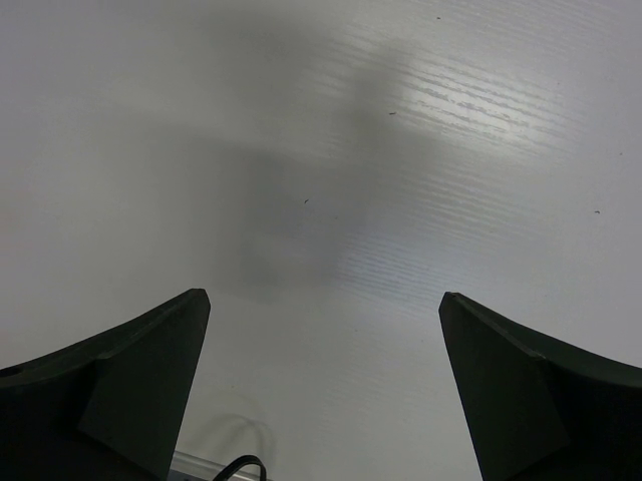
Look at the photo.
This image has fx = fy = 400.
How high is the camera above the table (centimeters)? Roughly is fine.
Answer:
It's 22 cm up.
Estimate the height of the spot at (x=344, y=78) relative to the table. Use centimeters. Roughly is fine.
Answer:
It's 0 cm up.
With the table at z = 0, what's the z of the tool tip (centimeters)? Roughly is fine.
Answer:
The drop is 9 cm.
